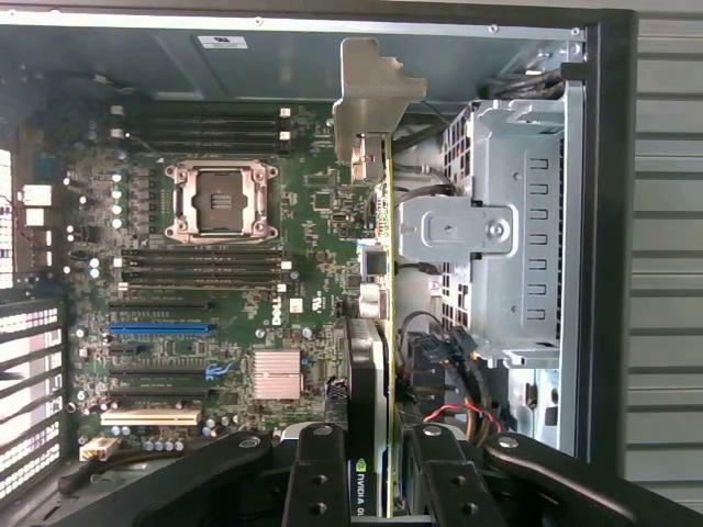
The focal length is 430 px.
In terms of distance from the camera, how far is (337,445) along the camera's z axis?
99mm

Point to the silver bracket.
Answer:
[374, 110]

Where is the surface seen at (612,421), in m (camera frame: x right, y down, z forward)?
(0.160, 0.093, 0.261)

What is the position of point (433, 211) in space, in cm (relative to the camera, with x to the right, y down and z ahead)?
(6.1, -4.2, 32.1)

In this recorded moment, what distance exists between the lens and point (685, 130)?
16.41 inches

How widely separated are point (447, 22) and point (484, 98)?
0.131 metres

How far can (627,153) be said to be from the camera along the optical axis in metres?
0.256

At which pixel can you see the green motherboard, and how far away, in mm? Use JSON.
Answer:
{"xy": [319, 221], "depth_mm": 399}

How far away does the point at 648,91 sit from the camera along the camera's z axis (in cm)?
41.1

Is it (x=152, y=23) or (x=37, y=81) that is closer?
(x=152, y=23)

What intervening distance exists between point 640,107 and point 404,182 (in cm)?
23.9

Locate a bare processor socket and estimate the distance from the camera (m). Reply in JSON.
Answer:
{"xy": [221, 201], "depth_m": 0.392}

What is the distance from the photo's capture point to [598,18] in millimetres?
253

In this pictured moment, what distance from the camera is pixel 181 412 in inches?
15.41

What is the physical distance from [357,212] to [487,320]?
0.498 ft

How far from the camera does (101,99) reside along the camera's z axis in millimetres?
377

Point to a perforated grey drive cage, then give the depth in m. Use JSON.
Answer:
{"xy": [494, 242], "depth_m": 0.324}

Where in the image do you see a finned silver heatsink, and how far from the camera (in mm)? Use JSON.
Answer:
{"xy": [276, 373], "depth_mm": 397}

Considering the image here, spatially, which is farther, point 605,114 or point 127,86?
point 127,86

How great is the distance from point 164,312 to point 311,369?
0.145 metres

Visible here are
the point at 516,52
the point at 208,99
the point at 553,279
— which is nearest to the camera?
the point at 516,52

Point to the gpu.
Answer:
[385, 275]

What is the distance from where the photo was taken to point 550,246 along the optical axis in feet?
1.067
